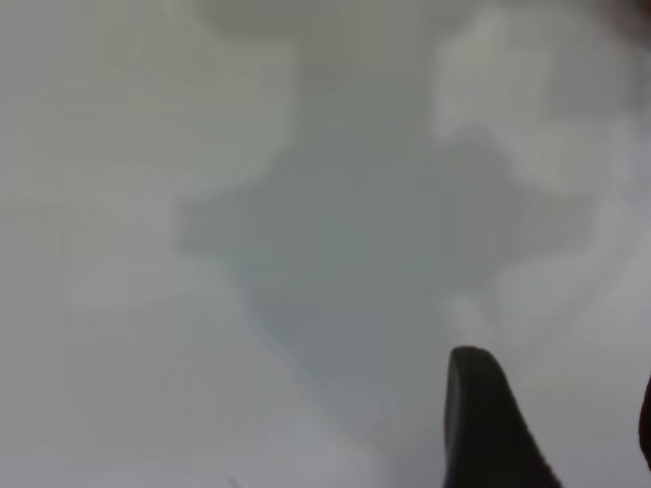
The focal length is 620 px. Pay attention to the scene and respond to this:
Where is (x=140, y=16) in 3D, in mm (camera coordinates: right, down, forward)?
(-69, -85, 227)

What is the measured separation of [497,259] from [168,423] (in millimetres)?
164

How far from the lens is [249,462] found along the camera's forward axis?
291 mm

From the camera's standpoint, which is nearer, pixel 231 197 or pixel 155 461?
pixel 231 197

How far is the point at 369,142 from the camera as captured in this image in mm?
239

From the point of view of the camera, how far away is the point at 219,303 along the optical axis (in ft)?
0.865

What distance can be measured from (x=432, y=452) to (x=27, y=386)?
0.184 metres

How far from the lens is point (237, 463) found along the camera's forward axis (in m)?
0.292

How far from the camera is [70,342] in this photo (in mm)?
272

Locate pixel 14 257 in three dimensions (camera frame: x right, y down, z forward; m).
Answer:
(-0.131, 0.003, 0.260)

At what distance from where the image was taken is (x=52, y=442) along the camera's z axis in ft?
0.955

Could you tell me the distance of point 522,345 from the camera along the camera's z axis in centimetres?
26.5

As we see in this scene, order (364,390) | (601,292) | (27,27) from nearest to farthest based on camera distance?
(27,27)
(601,292)
(364,390)

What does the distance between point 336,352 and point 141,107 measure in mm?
127

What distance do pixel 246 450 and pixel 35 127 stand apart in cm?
16.6

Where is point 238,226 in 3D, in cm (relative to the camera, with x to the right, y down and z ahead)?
(-3.8, -1.0, 25.2)

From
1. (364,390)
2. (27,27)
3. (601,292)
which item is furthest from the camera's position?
(364,390)

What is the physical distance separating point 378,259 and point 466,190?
0.044 m

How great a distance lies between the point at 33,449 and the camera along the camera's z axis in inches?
11.53

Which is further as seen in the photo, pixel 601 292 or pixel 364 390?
pixel 364 390

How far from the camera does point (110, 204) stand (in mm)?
251

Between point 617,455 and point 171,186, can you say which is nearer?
point 171,186

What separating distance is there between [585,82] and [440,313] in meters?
0.104
